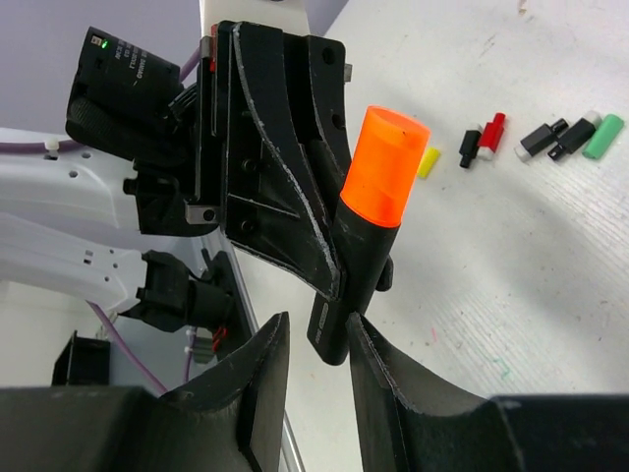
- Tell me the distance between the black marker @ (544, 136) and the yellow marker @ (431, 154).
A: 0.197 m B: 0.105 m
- B
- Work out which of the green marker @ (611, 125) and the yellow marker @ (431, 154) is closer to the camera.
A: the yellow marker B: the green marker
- B
